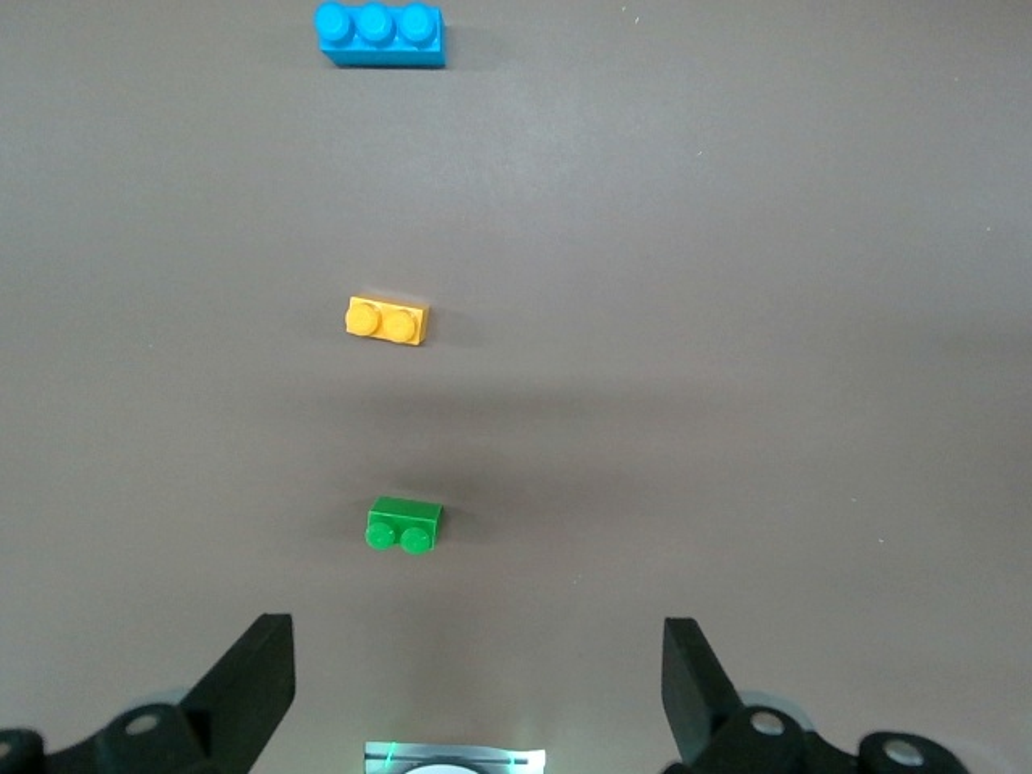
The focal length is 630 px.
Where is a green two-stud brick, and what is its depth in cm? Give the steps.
Position in the image: (403, 526)
Edges: (368, 520), (438, 530)
Span in pixels = √((438 − 368)² + (530 − 520)²) = 71 px
Real span ≈ 6.4 cm
Distance from the camera = focal length × real span ÷ span in pixels = 630 × 6.4 ÷ 71 = 56.8 cm
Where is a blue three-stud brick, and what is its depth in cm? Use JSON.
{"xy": [381, 33], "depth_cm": 46.9}
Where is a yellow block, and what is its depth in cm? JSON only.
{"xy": [387, 321], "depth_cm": 52.9}
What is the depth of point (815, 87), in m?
0.524
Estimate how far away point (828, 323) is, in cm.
57.0
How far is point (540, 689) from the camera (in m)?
0.663
